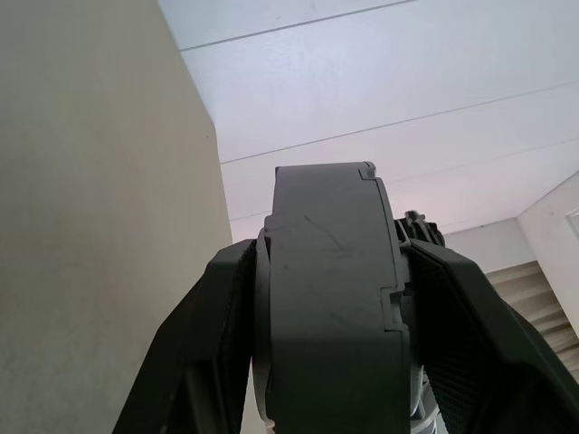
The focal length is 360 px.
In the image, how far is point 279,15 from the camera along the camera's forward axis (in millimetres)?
639

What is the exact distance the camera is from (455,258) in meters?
0.078

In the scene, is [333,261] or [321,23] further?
[321,23]

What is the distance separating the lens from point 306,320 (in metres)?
0.074

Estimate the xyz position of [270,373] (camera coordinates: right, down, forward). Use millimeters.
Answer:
(-4, 32, 73)

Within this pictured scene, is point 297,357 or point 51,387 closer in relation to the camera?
point 297,357

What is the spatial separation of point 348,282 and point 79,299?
6.40 inches

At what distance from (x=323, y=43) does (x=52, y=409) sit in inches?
28.33

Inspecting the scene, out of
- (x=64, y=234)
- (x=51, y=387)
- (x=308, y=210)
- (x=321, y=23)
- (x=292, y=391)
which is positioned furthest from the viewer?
(x=321, y=23)

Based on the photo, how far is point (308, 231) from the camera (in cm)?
8.9

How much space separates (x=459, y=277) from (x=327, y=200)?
1.57 inches

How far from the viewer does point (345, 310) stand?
7.5 centimetres

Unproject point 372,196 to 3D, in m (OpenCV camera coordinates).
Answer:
(0.023, -0.006, 0.100)

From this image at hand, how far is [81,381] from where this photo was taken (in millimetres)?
165

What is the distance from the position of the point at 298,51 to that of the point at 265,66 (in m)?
0.071

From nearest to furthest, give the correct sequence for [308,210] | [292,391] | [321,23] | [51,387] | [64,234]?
[292,391] → [308,210] → [51,387] → [64,234] → [321,23]

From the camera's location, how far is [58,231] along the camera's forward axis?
0.183 m

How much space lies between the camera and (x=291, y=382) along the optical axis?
7.1 cm

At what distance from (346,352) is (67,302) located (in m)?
0.157

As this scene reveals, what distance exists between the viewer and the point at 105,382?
0.598 feet

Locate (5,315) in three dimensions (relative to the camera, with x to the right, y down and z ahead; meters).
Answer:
(-0.108, 0.037, 0.134)

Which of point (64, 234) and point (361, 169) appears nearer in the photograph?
point (361, 169)
